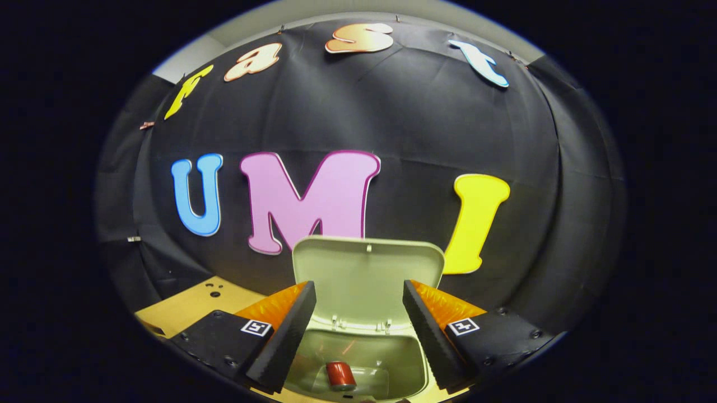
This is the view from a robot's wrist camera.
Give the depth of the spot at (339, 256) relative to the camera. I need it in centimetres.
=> 20.2
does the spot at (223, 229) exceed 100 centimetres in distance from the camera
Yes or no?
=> no
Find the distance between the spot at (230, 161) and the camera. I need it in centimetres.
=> 39.3
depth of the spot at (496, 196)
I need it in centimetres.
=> 33.7
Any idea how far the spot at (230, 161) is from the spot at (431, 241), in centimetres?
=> 58.3
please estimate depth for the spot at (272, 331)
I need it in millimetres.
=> 62
